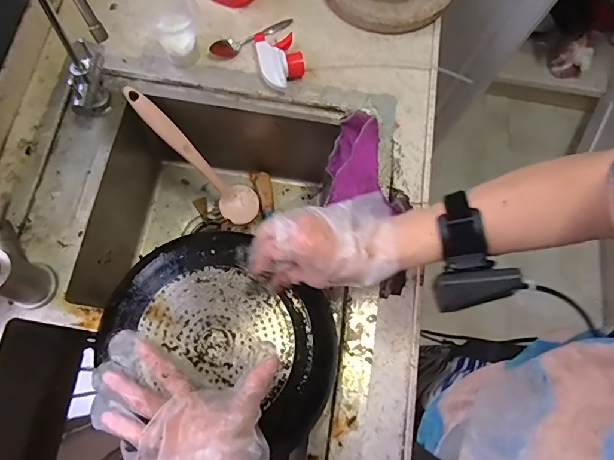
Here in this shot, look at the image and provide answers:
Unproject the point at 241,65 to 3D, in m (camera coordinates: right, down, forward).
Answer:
(-0.093, -0.232, 0.611)

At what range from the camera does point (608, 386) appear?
24.8cm

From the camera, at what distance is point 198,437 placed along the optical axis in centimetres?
36.0

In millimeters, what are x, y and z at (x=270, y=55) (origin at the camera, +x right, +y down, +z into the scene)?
(-50, -235, 589)

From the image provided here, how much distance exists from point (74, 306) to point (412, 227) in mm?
385

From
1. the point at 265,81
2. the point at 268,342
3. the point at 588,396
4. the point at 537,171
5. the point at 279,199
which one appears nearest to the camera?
the point at 588,396

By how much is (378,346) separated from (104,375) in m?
0.29

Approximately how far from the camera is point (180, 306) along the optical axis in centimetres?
44.1

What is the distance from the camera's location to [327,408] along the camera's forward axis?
1.592 feet

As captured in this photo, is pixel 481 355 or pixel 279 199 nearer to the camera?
pixel 481 355

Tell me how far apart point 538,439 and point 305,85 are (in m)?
0.49

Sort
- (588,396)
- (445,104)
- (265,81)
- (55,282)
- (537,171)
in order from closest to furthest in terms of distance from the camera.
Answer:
(588,396) < (537,171) < (55,282) < (265,81) < (445,104)

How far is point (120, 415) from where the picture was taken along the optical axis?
15.95 inches

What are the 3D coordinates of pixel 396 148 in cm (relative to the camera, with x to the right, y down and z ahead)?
(11.8, -10.9, 59.4)

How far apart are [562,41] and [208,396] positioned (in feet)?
5.89

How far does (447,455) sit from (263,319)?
0.682 feet

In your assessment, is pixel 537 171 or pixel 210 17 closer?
pixel 537 171

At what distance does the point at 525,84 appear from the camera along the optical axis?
168.2 cm

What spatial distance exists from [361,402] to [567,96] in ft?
5.58

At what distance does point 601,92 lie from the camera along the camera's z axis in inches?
66.96

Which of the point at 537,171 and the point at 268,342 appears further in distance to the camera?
the point at 268,342

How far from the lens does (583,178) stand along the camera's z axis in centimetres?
35.2

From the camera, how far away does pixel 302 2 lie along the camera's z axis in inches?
26.35
